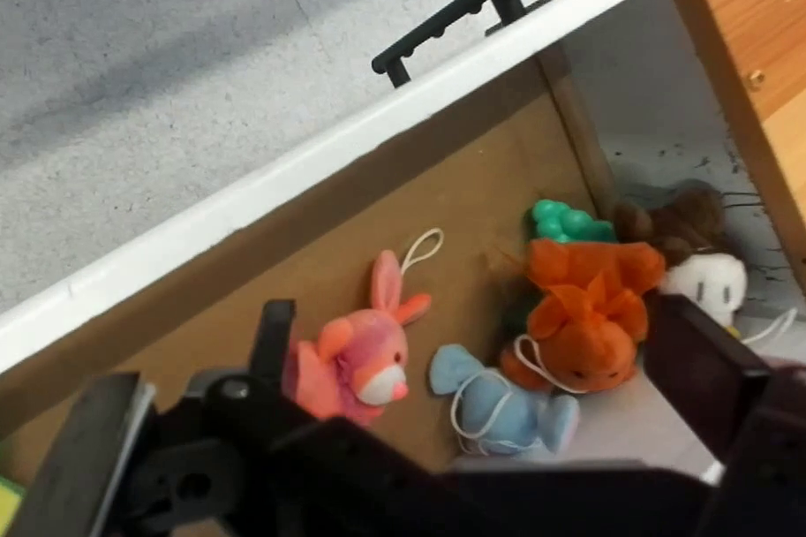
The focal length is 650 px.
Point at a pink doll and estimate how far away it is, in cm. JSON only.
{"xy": [344, 372], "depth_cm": 24.0}
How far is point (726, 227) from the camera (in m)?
0.254
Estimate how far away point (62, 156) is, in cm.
67.3
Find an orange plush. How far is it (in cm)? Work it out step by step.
Pixel: (588, 321)
Endpoints: (563, 388), (601, 242)
Span in pixels = sqrt((601 - 563)**2 + (388 - 242)**2) = 151 px
Actual span ~ 6.1 cm
Depth = focal length * actual span / span in pixels = 650 * 6.1 / 151 = 26.3 cm
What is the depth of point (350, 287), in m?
0.265
